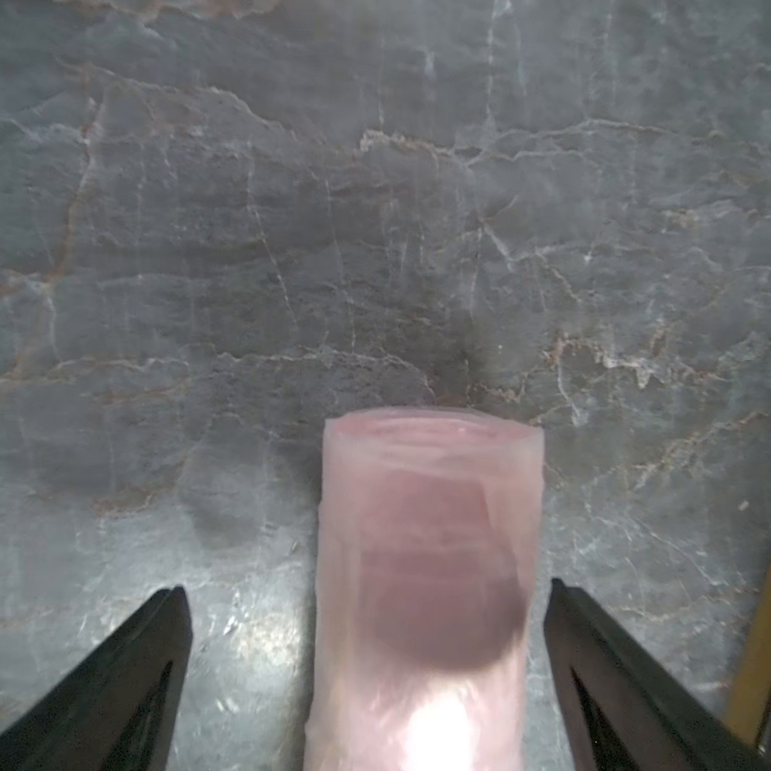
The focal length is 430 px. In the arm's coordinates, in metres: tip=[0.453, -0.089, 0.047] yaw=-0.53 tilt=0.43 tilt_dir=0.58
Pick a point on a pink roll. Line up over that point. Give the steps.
Pink roll: at (426, 547)
Where the gripper would land: (361, 617)
Gap right in the image ~ 0.012 m
Gap up in the image ~ 0.019 m
Image right, in the arm's axes = (cos(yaw), sin(yaw)) = (cos(-0.53), sin(-0.53)) = (0.863, -0.506)
Image up, in the arm's axes = (-sin(yaw), cos(yaw)) = (0.506, 0.863)
Move = gap right * image right + gap up * image up = 0.012 * (0.863, -0.506) + 0.019 * (0.506, 0.863) = (0.020, 0.010) m
Target = tip + move = (0.453, -0.089) + (0.020, 0.010) = (0.473, -0.079) m
Distance to move = sqrt(0.020**2 + 0.010**2) = 0.022 m
Lined up before moving (within 0.02 m)? 0.022 >= 0.02, so no
